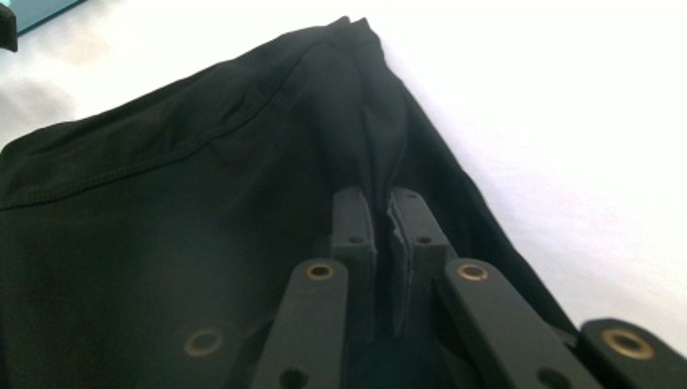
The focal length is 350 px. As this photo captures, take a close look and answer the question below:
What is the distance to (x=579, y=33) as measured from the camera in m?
0.175

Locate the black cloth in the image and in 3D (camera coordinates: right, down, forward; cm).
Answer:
(162, 243), at (-6.7, 1.8, 13.1)

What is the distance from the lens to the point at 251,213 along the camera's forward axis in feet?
0.449

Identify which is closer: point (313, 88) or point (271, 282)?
point (271, 282)

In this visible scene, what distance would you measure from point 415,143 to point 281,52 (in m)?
0.090

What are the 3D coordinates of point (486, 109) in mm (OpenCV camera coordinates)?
(65, -39, 158)

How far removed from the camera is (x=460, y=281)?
6.7 centimetres

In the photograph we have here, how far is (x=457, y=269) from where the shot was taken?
70 mm

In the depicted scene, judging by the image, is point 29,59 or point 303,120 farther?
point 29,59

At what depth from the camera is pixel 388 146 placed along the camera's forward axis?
136 millimetres

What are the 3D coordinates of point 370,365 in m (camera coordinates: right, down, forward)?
(0.007, 0.044, 0.090)

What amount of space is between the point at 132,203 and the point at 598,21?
24.1 centimetres

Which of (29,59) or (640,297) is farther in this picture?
(29,59)

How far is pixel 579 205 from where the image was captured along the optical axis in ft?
0.424

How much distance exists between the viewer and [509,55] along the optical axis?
17.4 centimetres

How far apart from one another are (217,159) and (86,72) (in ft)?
0.441

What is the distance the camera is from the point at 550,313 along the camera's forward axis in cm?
10.1

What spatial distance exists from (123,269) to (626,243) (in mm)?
176
